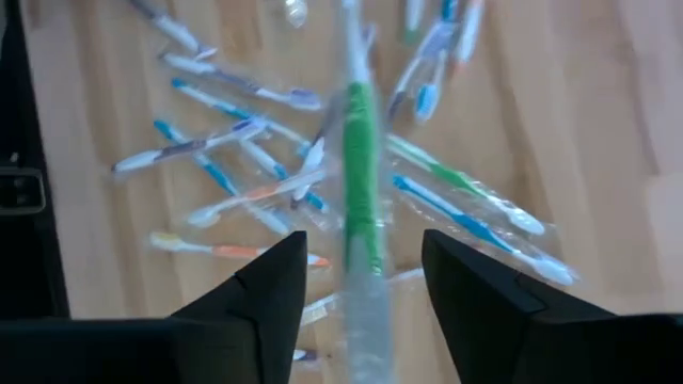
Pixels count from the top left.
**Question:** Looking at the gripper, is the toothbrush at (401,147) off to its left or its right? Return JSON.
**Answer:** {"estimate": "right"}

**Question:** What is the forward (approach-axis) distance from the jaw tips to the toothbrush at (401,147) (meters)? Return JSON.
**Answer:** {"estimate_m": 0.216}

